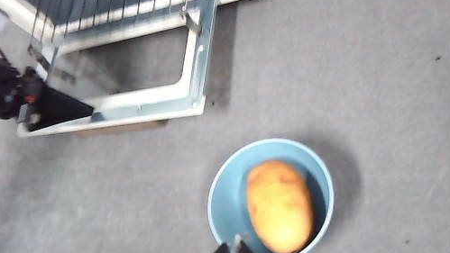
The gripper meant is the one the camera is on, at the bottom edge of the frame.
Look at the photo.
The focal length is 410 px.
[request] the depth at the potato near (280, 207)? Reply in plain English.
[reply] Looks like 35.6 cm.
[request] How far is it from the fingertips to the blue bowl near (227, 201)? Reply in plain English.
[reply] Around 27.6 cm to the blue bowl near (227, 201).
[request] The potato near (280, 207), left of the hand or right of it? Reply in plain English.
[reply] The potato near (280, 207)? right.
